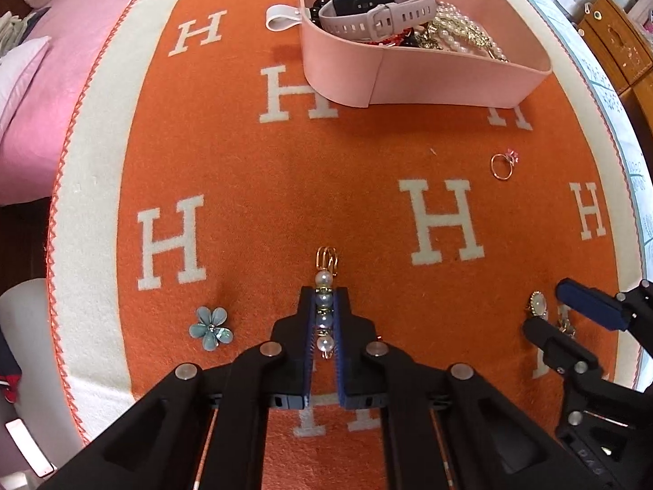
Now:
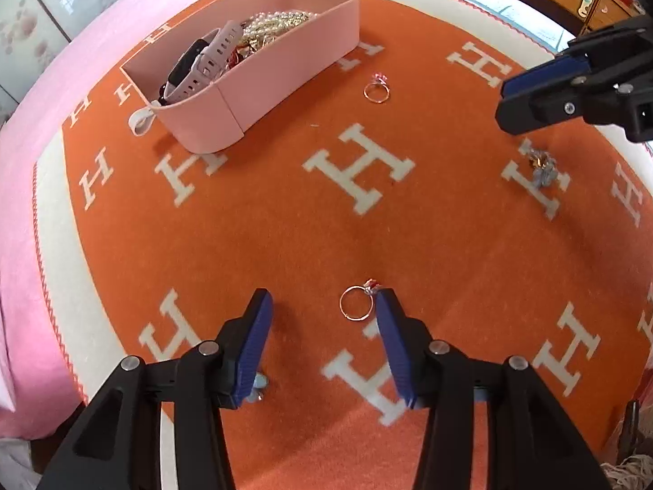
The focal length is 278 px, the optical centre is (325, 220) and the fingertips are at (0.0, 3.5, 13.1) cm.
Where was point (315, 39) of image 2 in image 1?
[487, 76]
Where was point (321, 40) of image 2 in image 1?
[491, 81]
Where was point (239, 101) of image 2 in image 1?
[388, 77]
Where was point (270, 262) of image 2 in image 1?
[308, 244]
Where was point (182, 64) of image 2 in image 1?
out of view
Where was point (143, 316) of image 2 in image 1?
[157, 197]
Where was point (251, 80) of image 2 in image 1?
[413, 69]
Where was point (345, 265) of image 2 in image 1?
[368, 296]
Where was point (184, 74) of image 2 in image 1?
[354, 9]
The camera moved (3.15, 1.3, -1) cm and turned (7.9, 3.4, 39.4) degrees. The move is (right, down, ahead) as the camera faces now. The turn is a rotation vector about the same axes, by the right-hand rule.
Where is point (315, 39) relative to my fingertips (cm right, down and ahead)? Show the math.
Same point in image 1: (487, 76)
Lens distortion: too large to triangulate
Estimated depth ≈ 17.3 cm
Right of the camera ≈ -0.8 cm
Down from the camera ≈ -13.4 cm
Offset = (right, down, depth) − fingertips = (-0.8, -13.4, 17.3) − (0.0, 3.5, 13.1) = (-0.8, -16.9, 4.2) cm
If I closed now, would that point be between the fingertips? no
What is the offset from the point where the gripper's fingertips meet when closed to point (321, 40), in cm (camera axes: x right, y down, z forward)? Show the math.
Same point in image 1: (491, 81)
Lens distortion: too large to triangulate
Estimated depth ≈ 17.9 cm
Right of the camera ≈ -0.3 cm
Down from the camera ≈ -13.7 cm
Offset = (right, down, depth) − fingertips = (-0.3, -13.7, 17.9) − (0.0, 3.5, 13.1) = (-0.3, -17.2, 4.8) cm
If I closed now, would that point be between the fingertips? no
